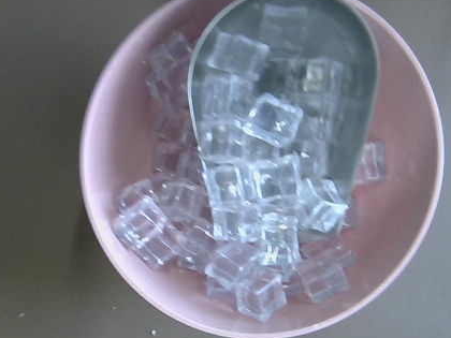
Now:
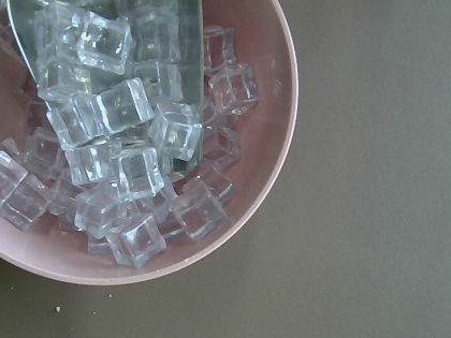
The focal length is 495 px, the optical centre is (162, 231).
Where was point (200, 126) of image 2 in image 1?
[344, 205]
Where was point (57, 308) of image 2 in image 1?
[152, 331]
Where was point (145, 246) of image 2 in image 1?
[269, 301]
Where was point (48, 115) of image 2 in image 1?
[204, 173]
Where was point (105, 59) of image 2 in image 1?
[267, 131]
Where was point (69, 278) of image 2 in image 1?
[207, 328]
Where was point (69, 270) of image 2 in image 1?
[203, 318]
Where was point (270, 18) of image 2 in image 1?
[420, 114]
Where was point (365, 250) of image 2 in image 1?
[440, 315]
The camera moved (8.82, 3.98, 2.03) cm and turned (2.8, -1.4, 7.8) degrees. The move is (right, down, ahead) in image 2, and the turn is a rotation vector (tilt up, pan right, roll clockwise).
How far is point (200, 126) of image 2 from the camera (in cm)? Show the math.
Same point in image 1: (344, 205)
Lens distortion: small
With the camera's turn undone = (344, 205) rotated by (-2.8, 1.4, -7.8) degrees = (354, 204)
Parallax in x = 354 − 200 = 154 px
Pixels from centre = 354 − 162 = 192 px
Depth = (focal length × move right − pixels from centre × move ahead) / parallax = (495 × 8.82 − 192 × 2.03) / 154 = (4365.9 − 389.76) / 154 = 3976.14 / 154 = 25.8 cm
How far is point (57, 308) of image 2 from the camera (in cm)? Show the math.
Same point in image 1: (152, 331)
Lens distortion: small
With the camera's turn undone = (152, 331) rotated by (-2.8, 1.4, -7.8) degrees = (179, 356)
Parallax in x = 179 − 57 = 122 px
Pixels from centre = 179 − 162 = 17 px
Depth = (focal length × move right − pixels from centre × move ahead) / parallax = (495 × 8.82 − 17 × 2.03) / 122 = (4365.9 − 34.51) / 122 = 4331.39 / 122 = 35.5 cm
